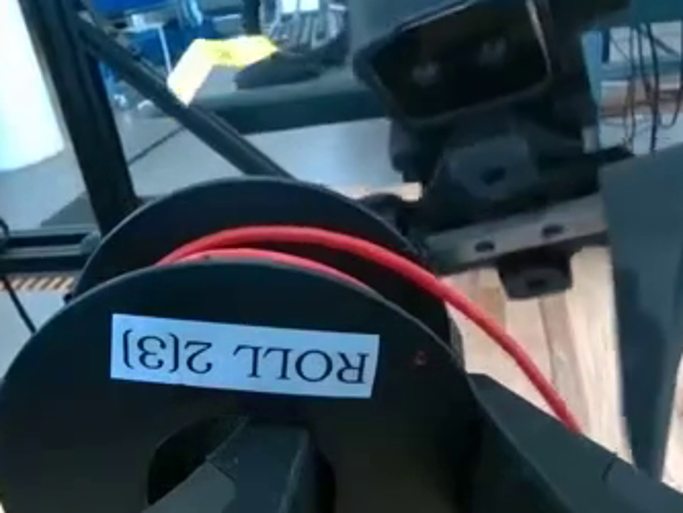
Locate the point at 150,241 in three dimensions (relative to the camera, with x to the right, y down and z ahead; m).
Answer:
(-0.031, -0.002, 0.108)

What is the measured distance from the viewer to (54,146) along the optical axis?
4.005 m

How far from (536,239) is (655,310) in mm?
56

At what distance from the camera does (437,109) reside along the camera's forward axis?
0.188 m

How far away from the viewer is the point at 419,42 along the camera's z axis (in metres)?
0.170

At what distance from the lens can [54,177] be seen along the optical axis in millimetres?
3810

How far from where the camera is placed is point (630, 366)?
151 mm

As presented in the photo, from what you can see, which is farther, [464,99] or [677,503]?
[464,99]

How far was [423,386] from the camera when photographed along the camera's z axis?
0.089 metres

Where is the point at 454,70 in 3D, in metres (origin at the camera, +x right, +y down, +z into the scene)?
(0.030, -0.049, 0.179)

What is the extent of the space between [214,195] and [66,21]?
1.795 feet

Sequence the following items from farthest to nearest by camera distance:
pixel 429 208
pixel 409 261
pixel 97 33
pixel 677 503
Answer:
pixel 97 33 → pixel 429 208 → pixel 409 261 → pixel 677 503

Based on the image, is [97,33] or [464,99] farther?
[97,33]

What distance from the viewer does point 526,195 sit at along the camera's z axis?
20.1 cm

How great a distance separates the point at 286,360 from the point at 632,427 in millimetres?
95

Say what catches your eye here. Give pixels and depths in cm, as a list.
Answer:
- black spool (236, 386): 8.8 cm

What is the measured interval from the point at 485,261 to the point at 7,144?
4.234m

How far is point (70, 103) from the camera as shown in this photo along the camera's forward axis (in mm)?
601
